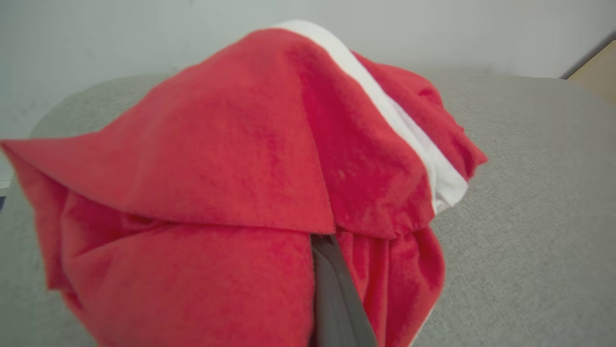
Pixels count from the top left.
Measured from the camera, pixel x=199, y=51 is 11.7 inches away.
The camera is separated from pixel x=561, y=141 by 9.0 inches.
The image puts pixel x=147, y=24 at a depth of 10.0 inches.
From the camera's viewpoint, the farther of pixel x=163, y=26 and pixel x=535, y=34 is pixel x=535, y=34.
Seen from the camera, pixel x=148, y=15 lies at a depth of 9.8 inches.
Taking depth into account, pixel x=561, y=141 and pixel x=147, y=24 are 18.2 inches apart.
